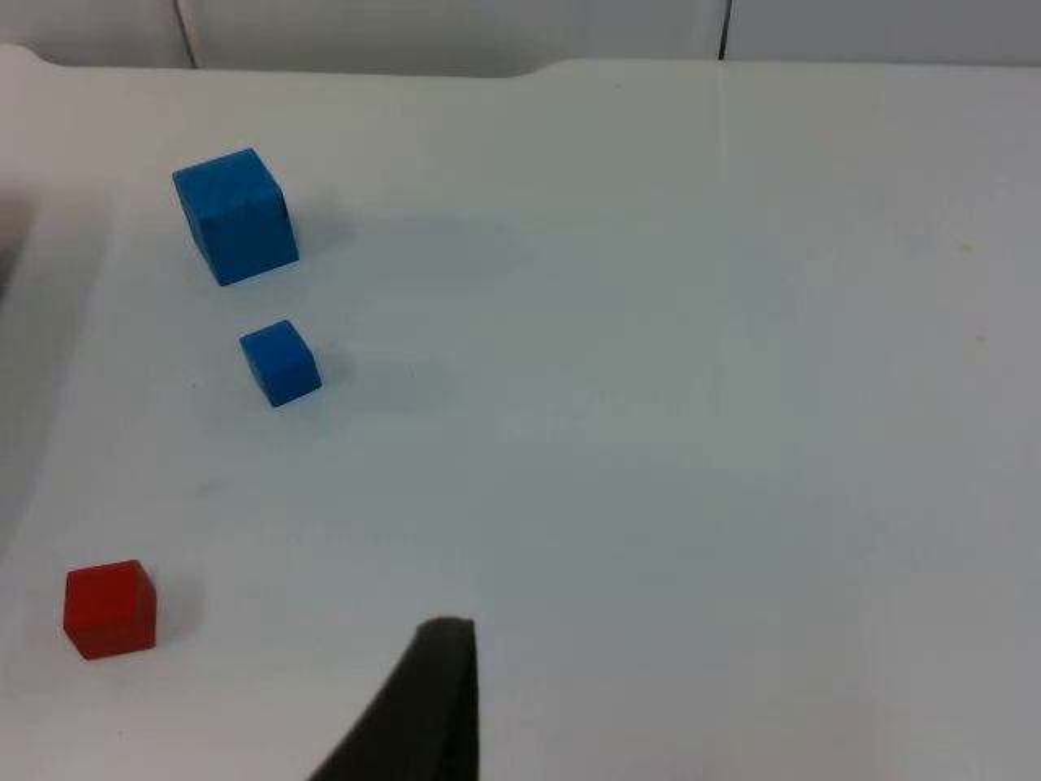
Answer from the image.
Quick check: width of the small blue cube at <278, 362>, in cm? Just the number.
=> 3.2
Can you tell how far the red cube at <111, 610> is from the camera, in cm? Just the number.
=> 41.3
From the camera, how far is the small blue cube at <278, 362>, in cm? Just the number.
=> 50.7
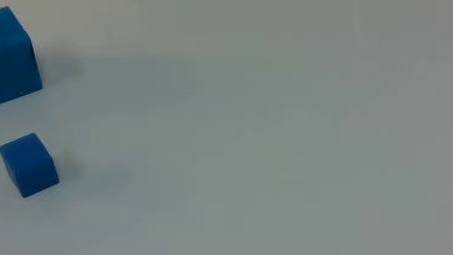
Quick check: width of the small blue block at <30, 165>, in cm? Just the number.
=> 3.2
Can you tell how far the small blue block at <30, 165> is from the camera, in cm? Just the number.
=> 50.7
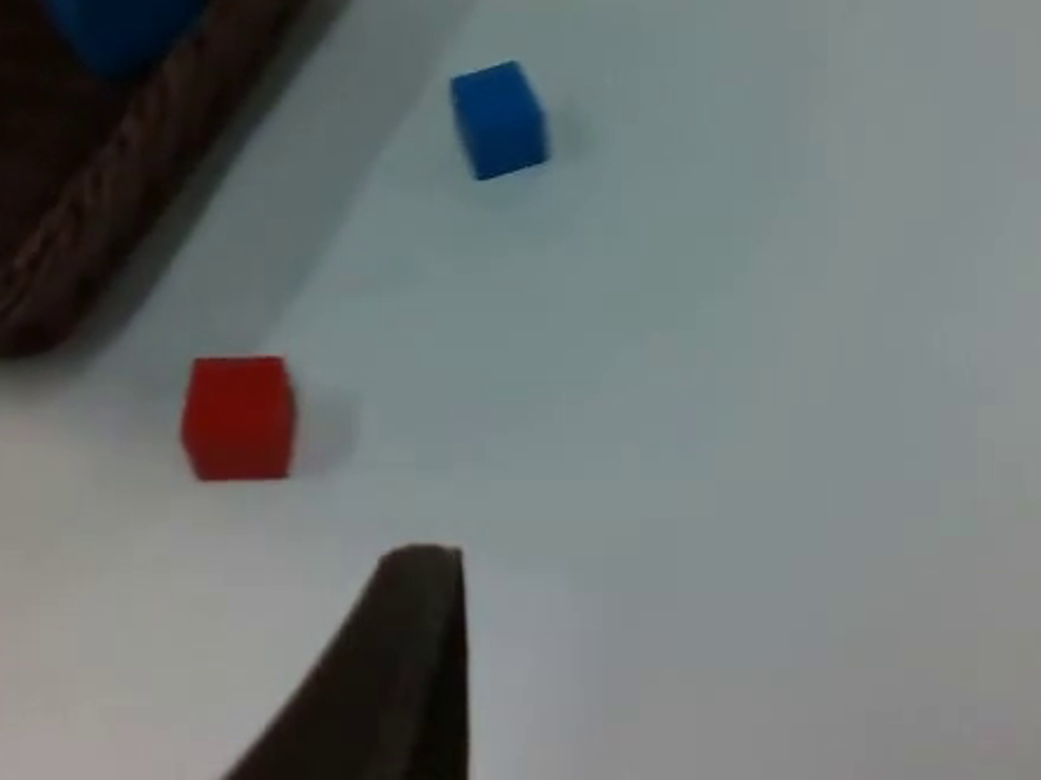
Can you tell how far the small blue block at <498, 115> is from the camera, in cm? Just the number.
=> 52.2
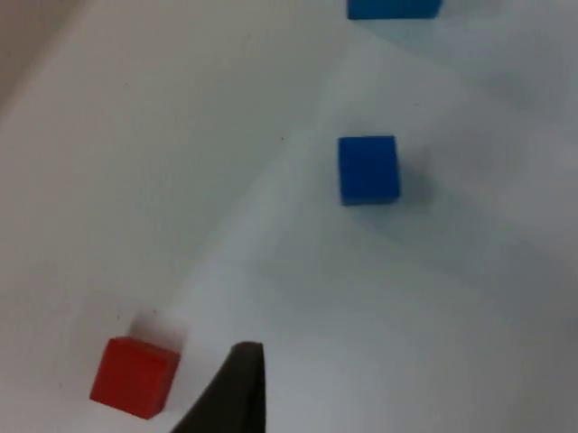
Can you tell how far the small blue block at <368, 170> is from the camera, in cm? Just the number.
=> 27.0
